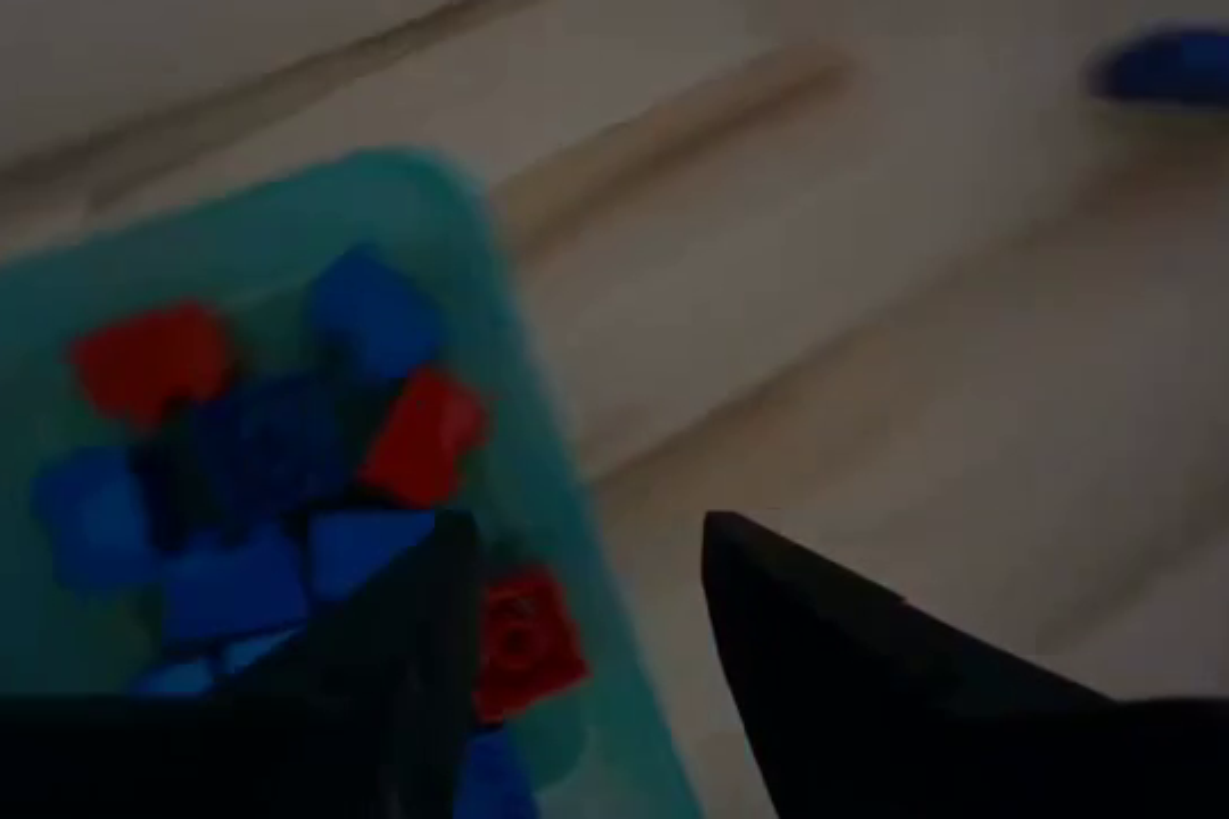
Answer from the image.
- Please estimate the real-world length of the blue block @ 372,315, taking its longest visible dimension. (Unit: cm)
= 3.3
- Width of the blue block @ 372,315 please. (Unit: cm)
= 2.3
